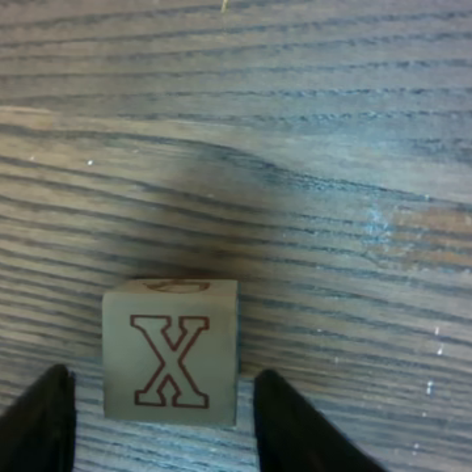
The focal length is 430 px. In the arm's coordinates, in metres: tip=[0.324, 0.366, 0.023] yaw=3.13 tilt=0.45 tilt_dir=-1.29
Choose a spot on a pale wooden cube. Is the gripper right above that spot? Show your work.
Pale wooden cube: pixel (171, 319)
Spot straight below the gripper: (173, 390)
Error right in the image ~ 0.000 m
Error up in the image ~ 0.017 m
Image right, in the arm's axes = (cos(yaw), sin(yaw)) = (cos(3.13), sin(3.13)) = (-1.000, 0.012)
Image up, in the arm's axes = (-sin(yaw), cos(yaw)) = (-0.012, -1.000)
Move = error right * image right + error up * image up = 0.000 * (-1.000, 0.012) + 0.017 * (-0.012, -1.000) = (0.000, -0.017) m
Goal = tip + move = (0.324, 0.366) + (0.000, -0.017) = (0.324, 0.349) m
Length of the move = sqrt(0.000**2 + (-0.017)**2) = 0.017 m
Lined up (within 0.02 m)? 0.017 < 0.02, so yes
